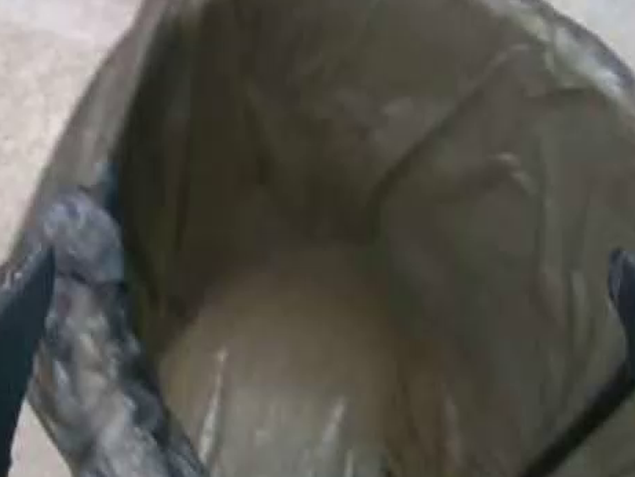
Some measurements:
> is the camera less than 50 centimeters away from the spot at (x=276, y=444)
Yes
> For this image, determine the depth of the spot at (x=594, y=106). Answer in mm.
Around 284 millimeters
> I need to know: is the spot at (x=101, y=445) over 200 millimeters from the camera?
No
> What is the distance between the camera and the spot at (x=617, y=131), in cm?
Around 28.3 centimeters
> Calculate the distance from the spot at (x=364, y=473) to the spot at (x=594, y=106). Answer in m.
Around 0.216 meters
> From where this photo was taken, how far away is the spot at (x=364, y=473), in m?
Around 0.418 meters
